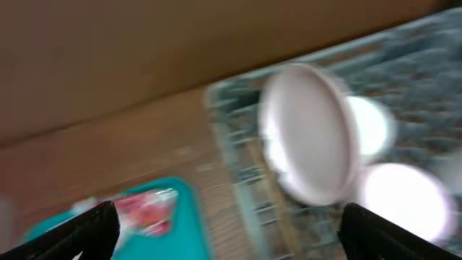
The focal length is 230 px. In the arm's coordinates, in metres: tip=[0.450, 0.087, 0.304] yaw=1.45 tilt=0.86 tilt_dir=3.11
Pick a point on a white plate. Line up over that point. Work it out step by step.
White plate: at (310, 133)
Where the gripper would land: (250, 230)
Error right in the image ≈ 0.086 m
Error up in the image ≈ 0.117 m
Image right, in the arm's axes = (cos(yaw), sin(yaw)) = (cos(1.45), sin(1.45)) = (0.121, 0.993)
Image up, in the arm's axes = (-sin(yaw), cos(yaw)) = (-0.993, 0.121)
Move = error right × image right + error up × image up = 0.086 × (0.121, 0.993) + 0.117 × (-0.993, 0.121) = (-0.106, 0.100) m
New position = tip + move = (0.450, 0.087) + (-0.106, 0.100) = (0.344, 0.187) m
Length of the move = √((-0.106)² + 0.100²) = 0.146 m
Already lined up (within 0.02 m)? 0.146 ≥ 0.02, so no
